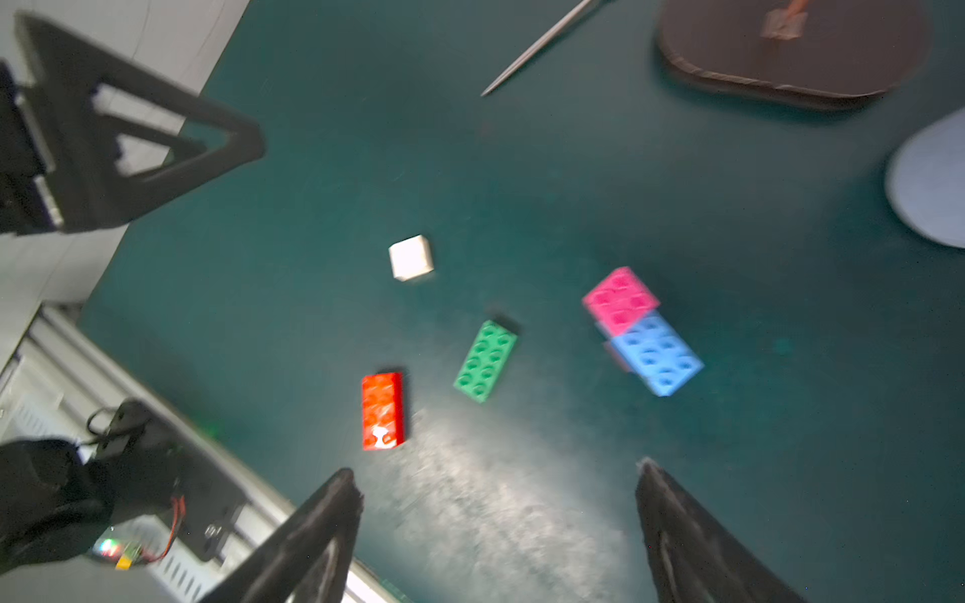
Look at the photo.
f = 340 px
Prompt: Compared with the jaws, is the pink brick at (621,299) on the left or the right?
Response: Right.

